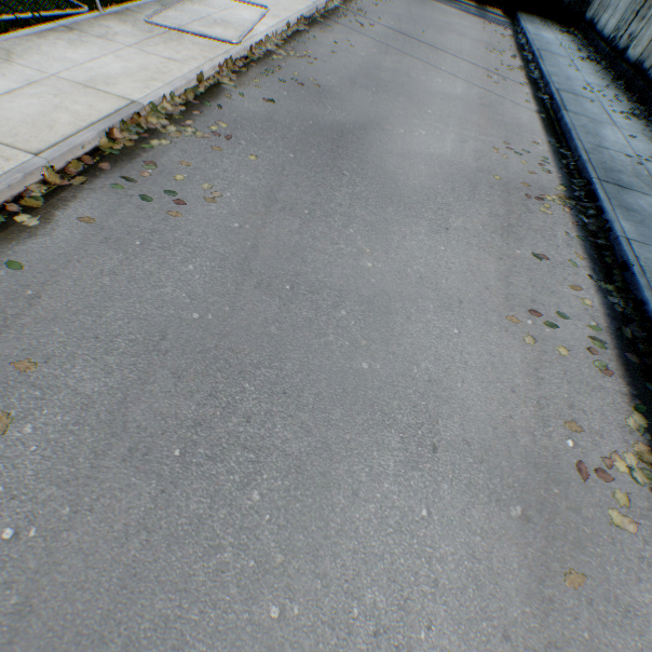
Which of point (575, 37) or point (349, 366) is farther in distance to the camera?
point (575, 37)

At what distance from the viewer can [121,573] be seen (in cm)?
217

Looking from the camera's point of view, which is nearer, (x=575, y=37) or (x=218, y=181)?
(x=218, y=181)

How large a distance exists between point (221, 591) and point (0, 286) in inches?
127

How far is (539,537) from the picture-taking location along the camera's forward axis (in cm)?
269

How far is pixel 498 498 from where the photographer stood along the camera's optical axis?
281 cm

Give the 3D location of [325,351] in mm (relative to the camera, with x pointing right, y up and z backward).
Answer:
(-3, -241, -3368)

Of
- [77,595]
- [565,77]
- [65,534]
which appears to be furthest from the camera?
[565,77]

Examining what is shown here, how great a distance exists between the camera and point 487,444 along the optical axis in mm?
3075

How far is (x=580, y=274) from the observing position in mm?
4855

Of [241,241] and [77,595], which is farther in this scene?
[241,241]

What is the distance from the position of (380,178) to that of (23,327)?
4893mm

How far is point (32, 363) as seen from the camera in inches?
111

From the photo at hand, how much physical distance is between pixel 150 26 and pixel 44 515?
9192mm

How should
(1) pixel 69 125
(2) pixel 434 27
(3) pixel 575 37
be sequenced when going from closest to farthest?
(1) pixel 69 125 → (2) pixel 434 27 → (3) pixel 575 37

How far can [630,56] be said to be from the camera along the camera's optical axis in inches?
457

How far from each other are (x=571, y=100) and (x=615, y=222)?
6.35m

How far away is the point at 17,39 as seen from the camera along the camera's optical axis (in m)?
5.77

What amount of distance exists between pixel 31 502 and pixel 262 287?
244 centimetres

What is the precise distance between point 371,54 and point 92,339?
10.5 meters

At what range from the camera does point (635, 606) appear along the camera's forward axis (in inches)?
99.2

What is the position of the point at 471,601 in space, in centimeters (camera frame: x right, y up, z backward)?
(99, -187, -237)

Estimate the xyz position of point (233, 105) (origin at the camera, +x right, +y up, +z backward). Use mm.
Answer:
(-1653, 3971, -6135)
